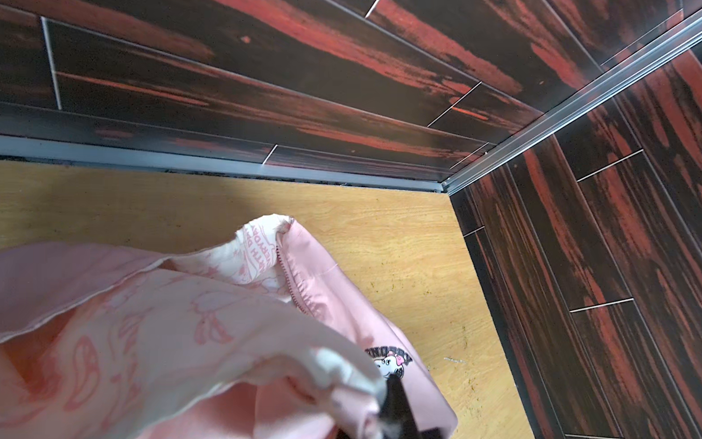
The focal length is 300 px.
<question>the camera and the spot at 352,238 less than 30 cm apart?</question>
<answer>no</answer>
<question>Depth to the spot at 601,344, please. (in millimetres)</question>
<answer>The spot at 601,344 sits 543 mm from the camera.</answer>
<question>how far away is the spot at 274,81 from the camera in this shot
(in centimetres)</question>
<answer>The distance from the camera to the spot at 274,81 is 34.5 cm.</answer>
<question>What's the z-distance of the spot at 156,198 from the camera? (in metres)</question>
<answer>The spot at 156,198 lies at roughly 0.383 m from the camera.</answer>
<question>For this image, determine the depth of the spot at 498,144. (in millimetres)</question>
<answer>The z-distance from the camera to the spot at 498,144 is 676 mm.</answer>
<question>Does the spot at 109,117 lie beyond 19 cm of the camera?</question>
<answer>yes</answer>
